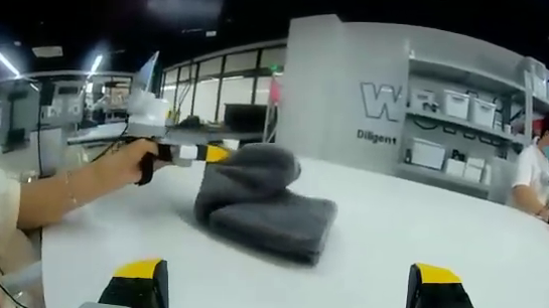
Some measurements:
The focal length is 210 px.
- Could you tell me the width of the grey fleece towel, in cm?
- 22.4 cm
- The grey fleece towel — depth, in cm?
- 33.8 cm
